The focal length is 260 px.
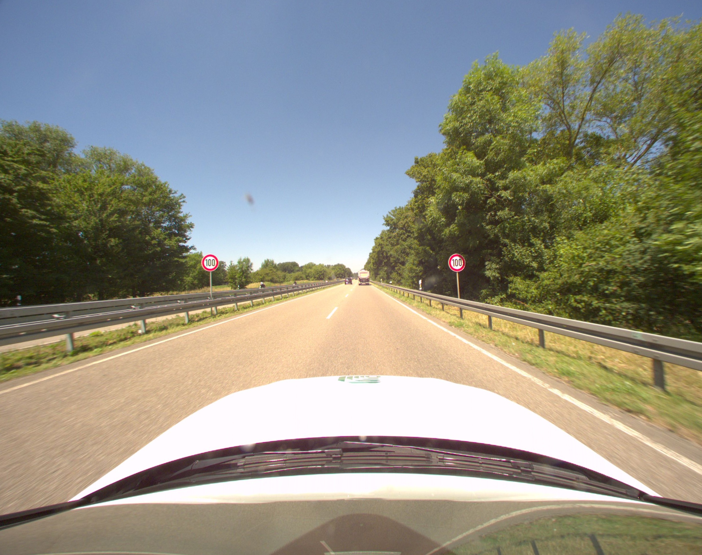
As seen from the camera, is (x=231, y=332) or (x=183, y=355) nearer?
(x=183, y=355)

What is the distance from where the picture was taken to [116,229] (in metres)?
25.2

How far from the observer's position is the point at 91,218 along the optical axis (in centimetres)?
2260

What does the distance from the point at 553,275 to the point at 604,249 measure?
132 centimetres

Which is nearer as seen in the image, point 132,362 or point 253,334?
point 132,362

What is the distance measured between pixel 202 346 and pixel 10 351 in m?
3.82

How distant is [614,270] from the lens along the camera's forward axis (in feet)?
18.0

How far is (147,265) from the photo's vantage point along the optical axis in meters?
29.0

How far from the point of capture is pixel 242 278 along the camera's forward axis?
153ft

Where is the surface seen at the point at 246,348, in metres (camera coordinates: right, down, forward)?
(-2.44, 1.58, 5.83)

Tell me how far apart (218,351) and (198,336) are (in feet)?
6.74

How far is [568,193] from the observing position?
7.84 metres

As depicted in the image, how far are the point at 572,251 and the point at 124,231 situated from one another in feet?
109

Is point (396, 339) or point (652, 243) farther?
point (396, 339)

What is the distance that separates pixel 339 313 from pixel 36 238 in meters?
22.2

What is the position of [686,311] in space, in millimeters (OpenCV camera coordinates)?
(5884, 623, 4673)

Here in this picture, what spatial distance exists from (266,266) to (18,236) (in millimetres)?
57018

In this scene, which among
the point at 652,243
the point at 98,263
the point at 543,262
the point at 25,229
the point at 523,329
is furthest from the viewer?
the point at 98,263

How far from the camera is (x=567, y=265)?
22.2ft

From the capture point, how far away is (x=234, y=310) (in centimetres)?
1362

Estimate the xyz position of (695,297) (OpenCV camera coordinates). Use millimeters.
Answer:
(5949, 377, 4599)

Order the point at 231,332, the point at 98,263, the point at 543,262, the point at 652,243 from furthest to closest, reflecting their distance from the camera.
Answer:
the point at 98,263
the point at 543,262
the point at 231,332
the point at 652,243

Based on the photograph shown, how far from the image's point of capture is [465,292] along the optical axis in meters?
15.4
